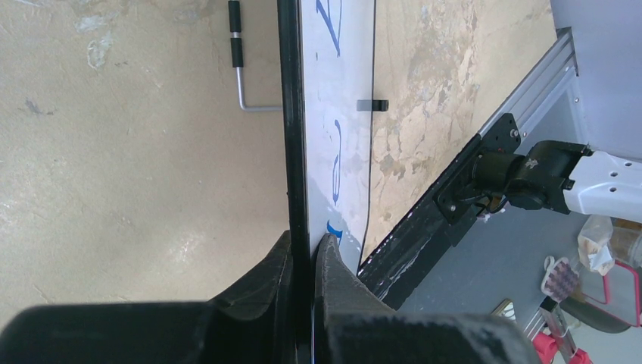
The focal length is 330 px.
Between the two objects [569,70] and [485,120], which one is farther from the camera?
[569,70]

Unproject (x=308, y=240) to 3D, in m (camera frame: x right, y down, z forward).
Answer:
(-0.006, 0.019, 0.110)

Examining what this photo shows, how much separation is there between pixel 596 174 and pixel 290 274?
422 mm

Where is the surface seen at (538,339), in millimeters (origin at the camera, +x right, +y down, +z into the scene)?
(525, 381, 794)

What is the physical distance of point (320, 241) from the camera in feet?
0.41

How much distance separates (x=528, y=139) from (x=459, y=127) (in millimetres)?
181

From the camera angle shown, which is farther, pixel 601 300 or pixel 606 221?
pixel 601 300

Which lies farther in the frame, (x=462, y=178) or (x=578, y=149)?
(x=462, y=178)

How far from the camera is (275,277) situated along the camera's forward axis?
0.299 feet

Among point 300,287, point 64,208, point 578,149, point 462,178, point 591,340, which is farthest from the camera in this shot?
point 591,340

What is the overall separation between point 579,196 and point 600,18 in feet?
1.14

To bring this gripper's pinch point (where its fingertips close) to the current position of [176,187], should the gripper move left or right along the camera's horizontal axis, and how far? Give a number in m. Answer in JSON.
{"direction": "left", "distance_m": 0.136}

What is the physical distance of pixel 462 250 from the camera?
556mm

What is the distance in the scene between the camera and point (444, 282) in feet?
1.81

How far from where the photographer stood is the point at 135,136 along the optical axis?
284 millimetres

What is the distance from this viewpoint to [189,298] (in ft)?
1.13

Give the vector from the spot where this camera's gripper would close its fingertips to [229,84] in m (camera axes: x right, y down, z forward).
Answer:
(-0.085, -0.121, 0.164)

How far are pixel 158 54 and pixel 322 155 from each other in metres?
0.23

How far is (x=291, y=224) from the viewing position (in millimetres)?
109

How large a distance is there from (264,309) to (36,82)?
293mm

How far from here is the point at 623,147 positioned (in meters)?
0.64

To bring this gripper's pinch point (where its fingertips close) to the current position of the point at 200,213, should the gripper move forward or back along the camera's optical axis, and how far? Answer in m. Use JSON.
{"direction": "forward", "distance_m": 0.180}

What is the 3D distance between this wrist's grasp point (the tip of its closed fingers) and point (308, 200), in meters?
0.05

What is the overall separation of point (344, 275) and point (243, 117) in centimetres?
26.7

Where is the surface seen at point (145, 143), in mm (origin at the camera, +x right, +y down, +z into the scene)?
(-162, -37, 290)

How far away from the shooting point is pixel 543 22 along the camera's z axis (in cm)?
53.1

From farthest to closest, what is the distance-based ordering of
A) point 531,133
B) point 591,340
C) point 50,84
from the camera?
point 591,340, point 531,133, point 50,84
